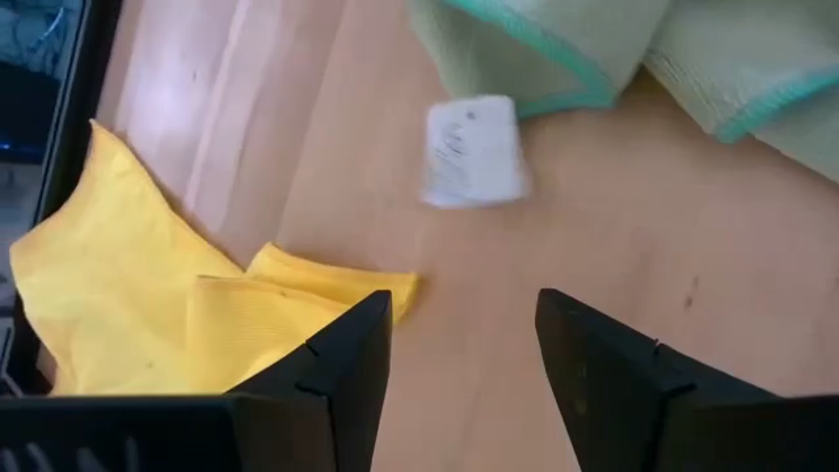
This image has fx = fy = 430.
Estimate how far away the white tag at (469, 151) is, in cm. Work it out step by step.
True size ~ 4.2 cm
Opposite edges: (461, 100), (479, 205)
Size in pixels = sqrt((479 - 461)**2 + (205 - 100)**2) = 107 px
Depth = focal length * true size / size in pixels = 430 * 4.2 / 107 = 16.9 cm
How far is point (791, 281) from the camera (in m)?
0.137
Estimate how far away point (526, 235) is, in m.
0.179
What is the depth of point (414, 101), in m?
0.209
